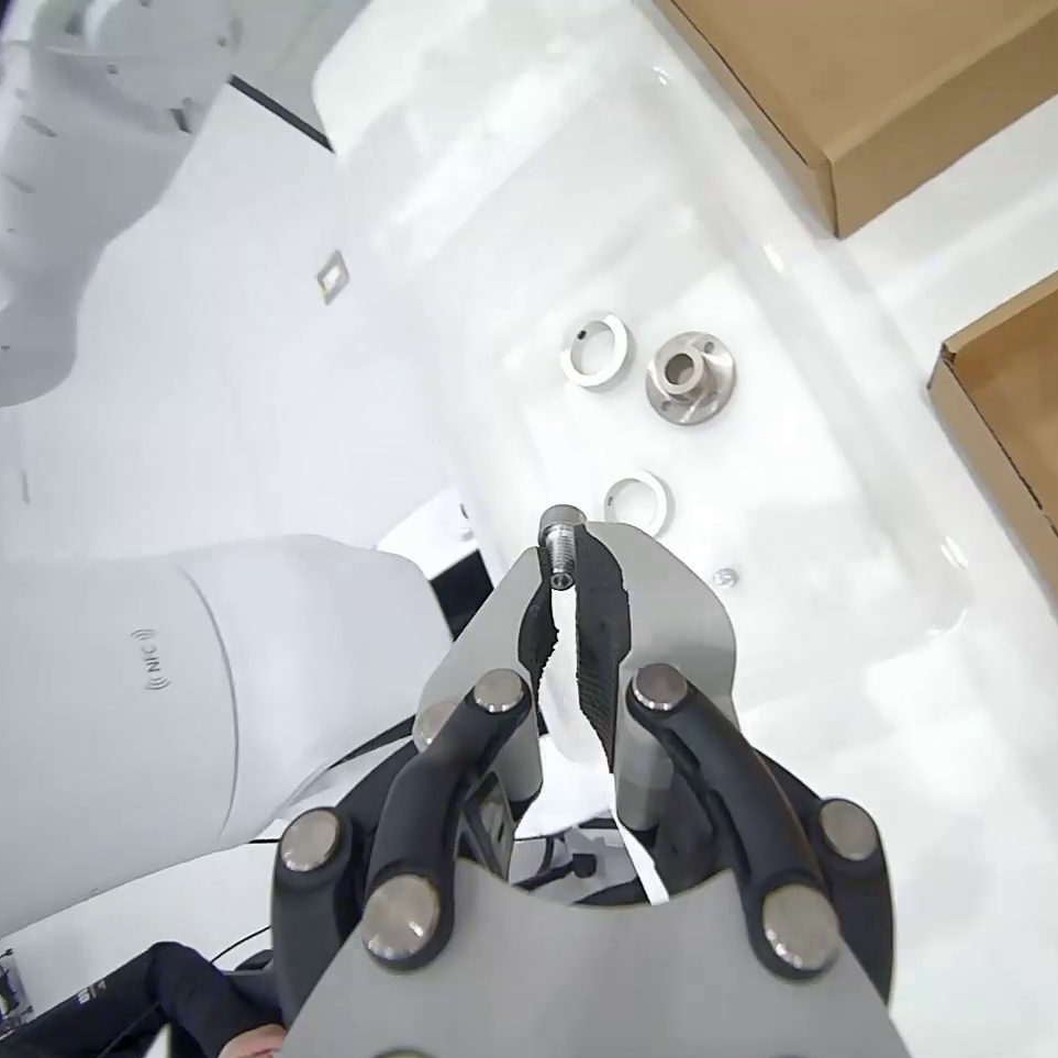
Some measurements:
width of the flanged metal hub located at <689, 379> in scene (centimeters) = 5.8
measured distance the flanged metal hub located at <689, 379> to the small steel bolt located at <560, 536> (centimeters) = 21.2
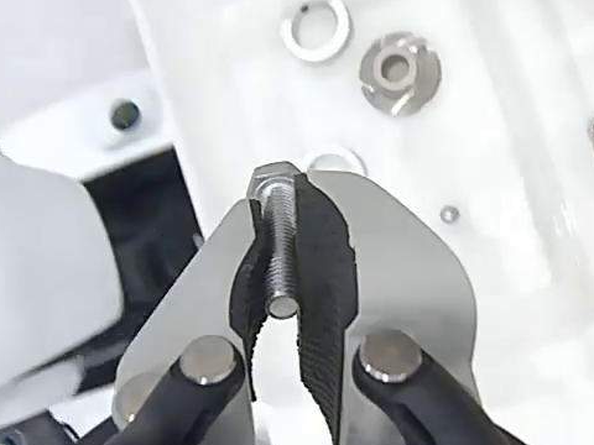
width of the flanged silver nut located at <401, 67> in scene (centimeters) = 5.5
